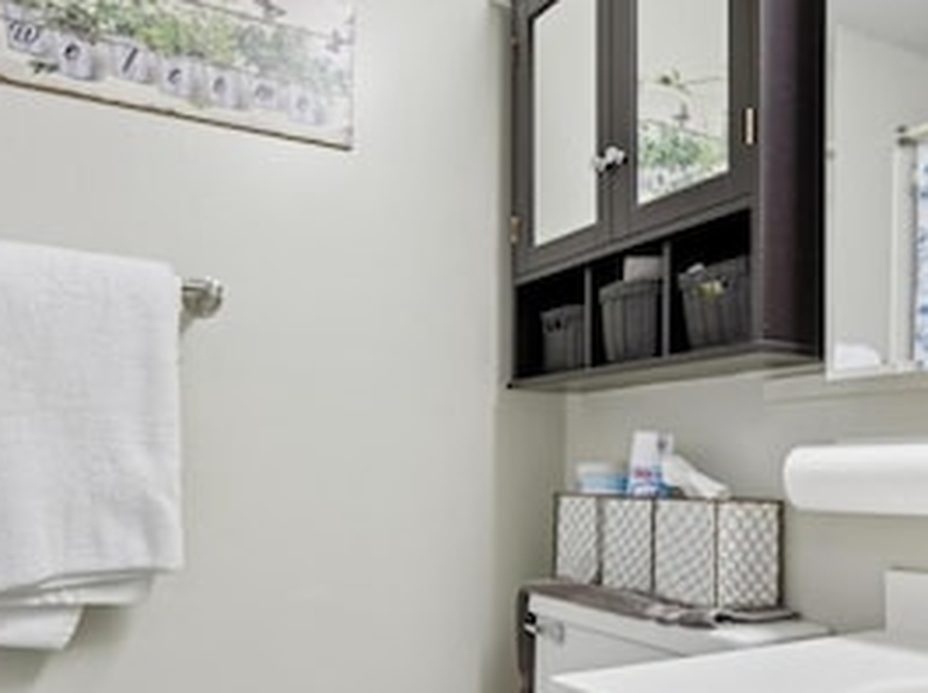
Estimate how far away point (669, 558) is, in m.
1.390
